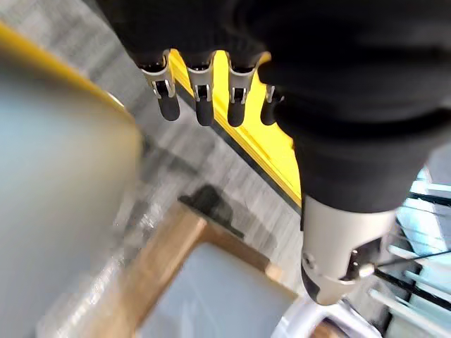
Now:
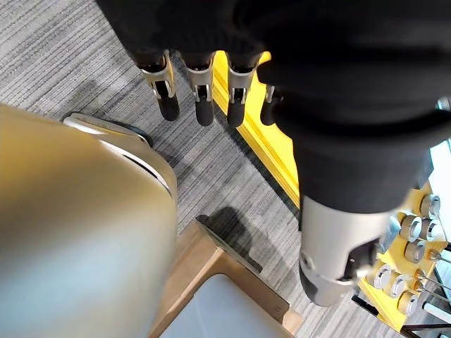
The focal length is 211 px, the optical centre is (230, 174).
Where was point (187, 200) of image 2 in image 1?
[167, 183]
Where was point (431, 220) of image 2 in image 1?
hidden
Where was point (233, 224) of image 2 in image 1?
[214, 200]
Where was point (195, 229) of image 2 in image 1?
[178, 209]
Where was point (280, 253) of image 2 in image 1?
[259, 219]
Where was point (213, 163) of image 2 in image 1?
[188, 145]
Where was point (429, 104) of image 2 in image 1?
on the gripper
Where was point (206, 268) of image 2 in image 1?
[193, 240]
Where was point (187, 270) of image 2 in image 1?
[176, 245]
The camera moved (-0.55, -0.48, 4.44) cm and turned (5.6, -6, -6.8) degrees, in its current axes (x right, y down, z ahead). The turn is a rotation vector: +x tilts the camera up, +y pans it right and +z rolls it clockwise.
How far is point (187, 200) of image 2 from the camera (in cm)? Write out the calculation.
In image 1: (167, 183)
Lens distortion: small
Without the rotation = (167, 183) rotated by (-5.6, 6, 6.8) degrees = (188, 197)
Disparity in y = 197 - 200 = -3 px, too small to triangulate
Depth by eye ~ 65.9 cm
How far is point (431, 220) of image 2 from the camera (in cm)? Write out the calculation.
In image 1: hidden, so can't triangulate
Depth by eye ~ 74.8 cm
